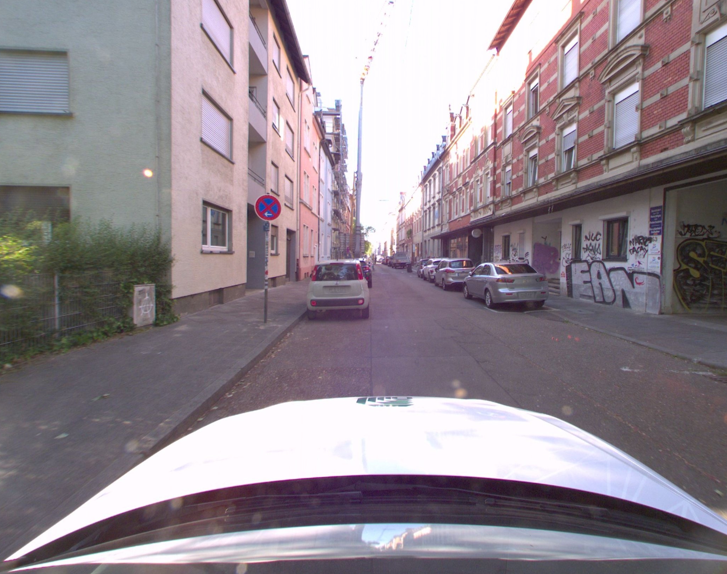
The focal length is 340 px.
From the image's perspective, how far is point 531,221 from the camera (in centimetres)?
1582

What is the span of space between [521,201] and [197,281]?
15251mm

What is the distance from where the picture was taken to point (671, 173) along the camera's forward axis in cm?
742

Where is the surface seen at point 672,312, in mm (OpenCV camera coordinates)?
(8163, 647, 8669)

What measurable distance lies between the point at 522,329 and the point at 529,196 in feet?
35.4

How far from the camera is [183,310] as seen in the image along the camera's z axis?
814 centimetres

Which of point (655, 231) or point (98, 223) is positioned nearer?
point (98, 223)

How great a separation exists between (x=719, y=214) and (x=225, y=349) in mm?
12285

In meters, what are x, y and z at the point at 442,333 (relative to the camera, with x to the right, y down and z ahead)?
(1.64, 0.93, 7.03)

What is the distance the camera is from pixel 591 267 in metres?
11.5

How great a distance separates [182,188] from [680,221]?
12.4 m

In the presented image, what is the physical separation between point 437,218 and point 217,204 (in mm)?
31445

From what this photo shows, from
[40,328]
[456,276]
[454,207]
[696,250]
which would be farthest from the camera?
[454,207]

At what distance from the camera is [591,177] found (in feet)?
37.5

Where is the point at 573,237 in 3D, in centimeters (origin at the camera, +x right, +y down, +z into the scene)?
(800, -185, 1252)

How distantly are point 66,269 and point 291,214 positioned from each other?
14303 millimetres

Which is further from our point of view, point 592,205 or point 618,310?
point 592,205

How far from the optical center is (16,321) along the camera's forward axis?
14.6 ft

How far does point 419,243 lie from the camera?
169 feet

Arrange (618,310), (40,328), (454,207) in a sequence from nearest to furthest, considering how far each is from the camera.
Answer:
(40,328) < (618,310) < (454,207)

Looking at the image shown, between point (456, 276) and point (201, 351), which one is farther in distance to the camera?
point (456, 276)

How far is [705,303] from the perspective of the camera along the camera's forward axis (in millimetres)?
8730

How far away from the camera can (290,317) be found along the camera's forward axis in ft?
27.8
